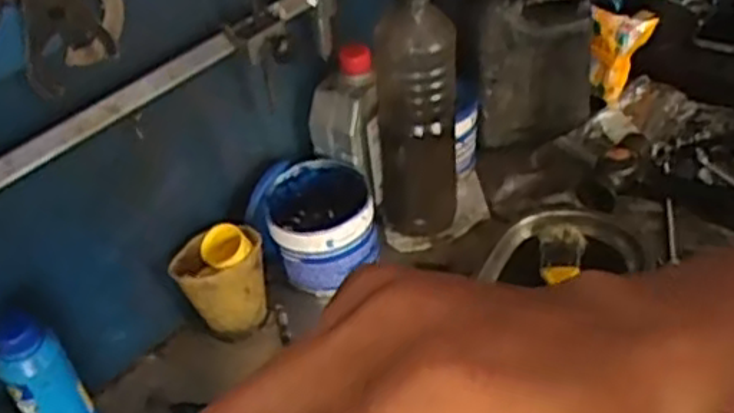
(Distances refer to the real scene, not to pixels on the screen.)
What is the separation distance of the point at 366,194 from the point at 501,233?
0.149m

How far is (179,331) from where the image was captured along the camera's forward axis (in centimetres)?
80.9

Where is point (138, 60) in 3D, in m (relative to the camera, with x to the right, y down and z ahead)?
(-0.179, -0.114, 0.672)

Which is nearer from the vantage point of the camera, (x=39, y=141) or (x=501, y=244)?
(x=39, y=141)

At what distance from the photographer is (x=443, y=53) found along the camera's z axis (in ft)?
2.485

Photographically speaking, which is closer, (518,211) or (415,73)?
(415,73)

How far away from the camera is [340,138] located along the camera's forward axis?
2.685 ft

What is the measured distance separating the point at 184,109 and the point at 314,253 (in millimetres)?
172

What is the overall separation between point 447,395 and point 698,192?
0.738 metres

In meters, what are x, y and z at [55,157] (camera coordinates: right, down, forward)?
(-0.227, -0.036, 0.626)

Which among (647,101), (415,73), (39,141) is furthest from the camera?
(647,101)

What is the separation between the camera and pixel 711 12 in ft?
3.388

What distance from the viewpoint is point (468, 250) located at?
865mm

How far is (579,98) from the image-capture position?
960mm

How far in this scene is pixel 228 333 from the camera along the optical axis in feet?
2.605

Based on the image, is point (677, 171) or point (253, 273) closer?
point (253, 273)

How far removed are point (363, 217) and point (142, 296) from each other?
21.2cm

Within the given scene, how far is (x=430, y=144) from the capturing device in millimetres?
813

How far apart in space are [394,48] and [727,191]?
1.173 feet

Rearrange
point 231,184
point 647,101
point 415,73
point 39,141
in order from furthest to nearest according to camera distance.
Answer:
point 647,101
point 231,184
point 415,73
point 39,141

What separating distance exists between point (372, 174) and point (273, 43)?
0.636 ft

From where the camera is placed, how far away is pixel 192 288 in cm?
75.8

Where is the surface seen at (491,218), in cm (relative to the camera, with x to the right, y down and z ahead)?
(13.1, 1.3, 87.9)
